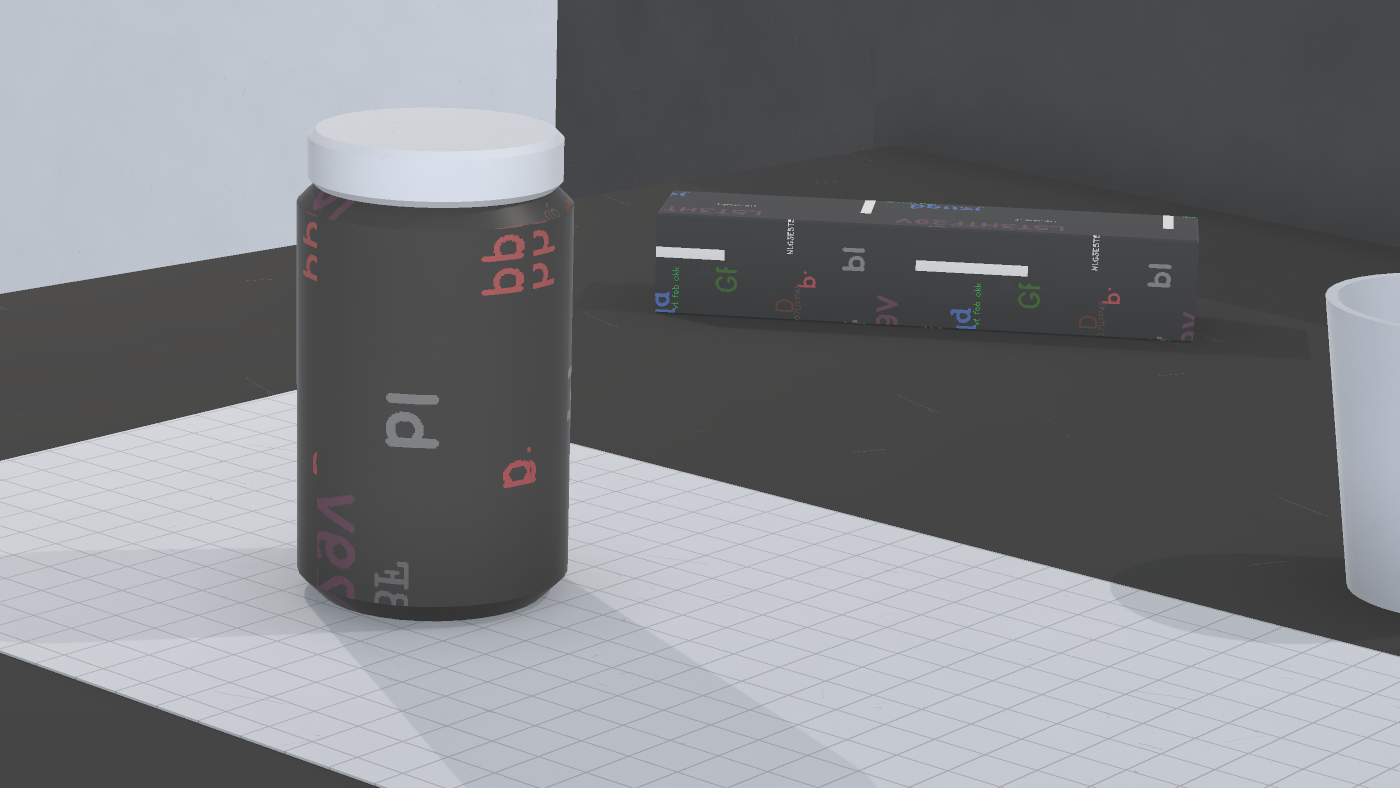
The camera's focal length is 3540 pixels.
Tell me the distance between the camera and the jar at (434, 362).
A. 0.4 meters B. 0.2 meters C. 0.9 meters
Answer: C.
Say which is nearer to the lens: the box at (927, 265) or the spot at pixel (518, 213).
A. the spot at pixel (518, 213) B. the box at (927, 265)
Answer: A.
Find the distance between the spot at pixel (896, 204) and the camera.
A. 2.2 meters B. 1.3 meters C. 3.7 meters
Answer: B.
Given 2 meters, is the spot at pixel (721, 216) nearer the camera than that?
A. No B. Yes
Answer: B.
